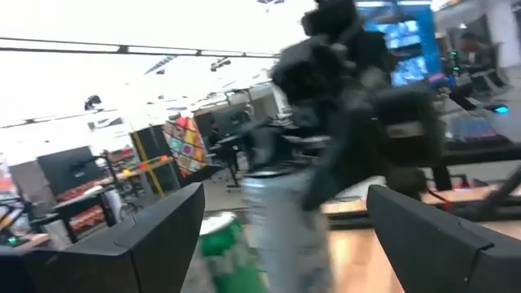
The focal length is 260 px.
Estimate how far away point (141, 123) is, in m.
4.805
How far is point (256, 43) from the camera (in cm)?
476.5
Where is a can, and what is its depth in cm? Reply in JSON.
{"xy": [290, 229], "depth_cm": 17.7}
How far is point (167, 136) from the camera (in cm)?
508.1
